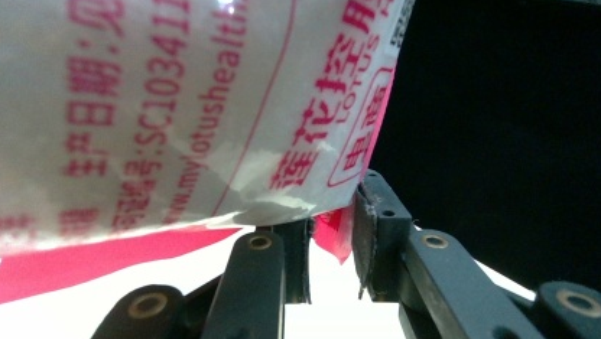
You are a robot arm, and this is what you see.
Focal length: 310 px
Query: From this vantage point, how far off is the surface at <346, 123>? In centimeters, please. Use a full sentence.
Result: Measured from the camera, the surface at <346, 123> is 6.7 centimeters away.
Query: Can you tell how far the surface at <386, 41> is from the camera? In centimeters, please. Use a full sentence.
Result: The camera sees the surface at <386, 41> at a depth of 6.2 centimeters.
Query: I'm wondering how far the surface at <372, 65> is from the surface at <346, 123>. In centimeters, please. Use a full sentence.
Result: A string stretched from the surface at <346, 123> to the surface at <372, 65> would measure 1.3 centimeters.
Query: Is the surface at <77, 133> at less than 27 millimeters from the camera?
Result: No.
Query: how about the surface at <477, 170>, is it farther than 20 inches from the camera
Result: No.
